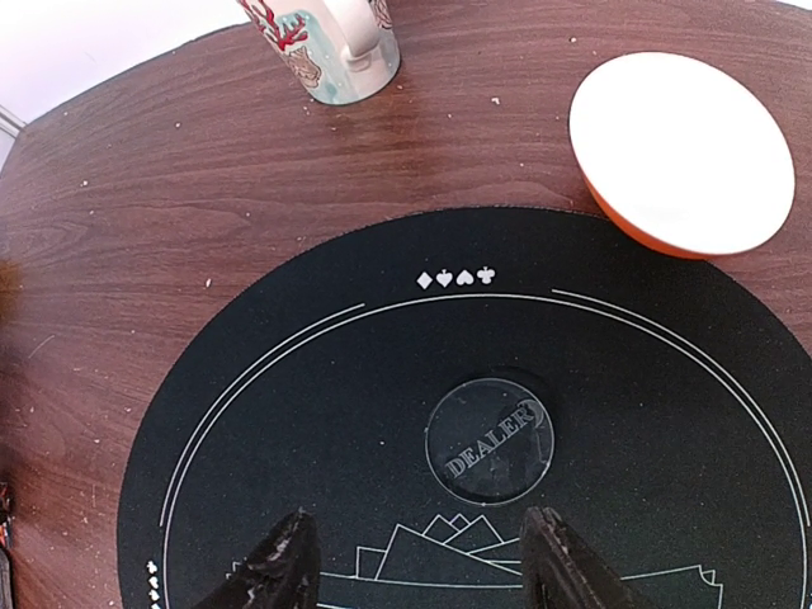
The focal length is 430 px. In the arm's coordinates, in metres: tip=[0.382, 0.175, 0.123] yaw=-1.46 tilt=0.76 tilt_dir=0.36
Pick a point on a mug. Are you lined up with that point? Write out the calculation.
Mug: at (336, 45)
Where the gripper would land if lowered vertically: (468, 485)
Gap right in the image ≈ -0.057 m
Gap up in the image ≈ 0.242 m
Image right, in the arm's axes = (cos(yaw), sin(yaw)) = (cos(-1.46), sin(-1.46)) = (0.111, -0.994)
Image up, in the arm's axes = (-sin(yaw), cos(yaw)) = (0.994, 0.111)
Move = gap right × image right + gap up × image up = -0.057 × (0.111, -0.994) + 0.242 × (0.994, 0.111) = (0.234, 0.084) m
Goal = tip + move = (0.382, 0.175) + (0.234, 0.084) = (0.616, 0.259) m
Length of the move = √(0.234² + 0.084²) = 0.249 m
Lined up (within 0.02 m)? 0.249 ≥ 0.02, so no
